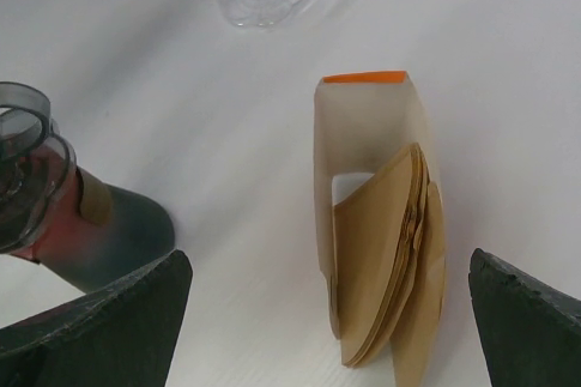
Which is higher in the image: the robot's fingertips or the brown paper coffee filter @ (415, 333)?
the robot's fingertips
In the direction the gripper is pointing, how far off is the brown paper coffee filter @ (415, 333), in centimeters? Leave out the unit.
4.0
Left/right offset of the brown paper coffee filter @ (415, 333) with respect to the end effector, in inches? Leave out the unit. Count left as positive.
-1.9
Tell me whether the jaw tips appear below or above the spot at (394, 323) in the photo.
above
